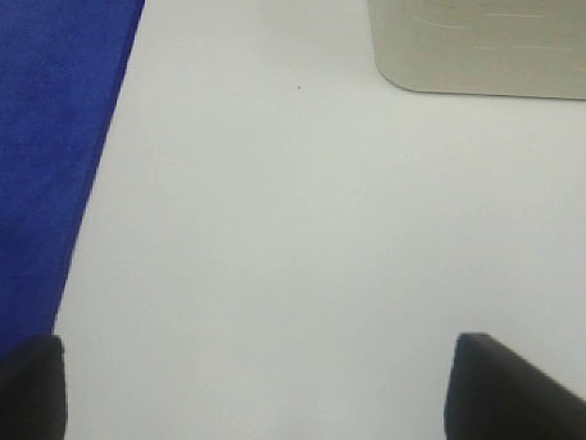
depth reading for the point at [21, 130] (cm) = 39.8
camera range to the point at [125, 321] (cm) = 33.8
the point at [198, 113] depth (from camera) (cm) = 41.6
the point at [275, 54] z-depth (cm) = 44.8
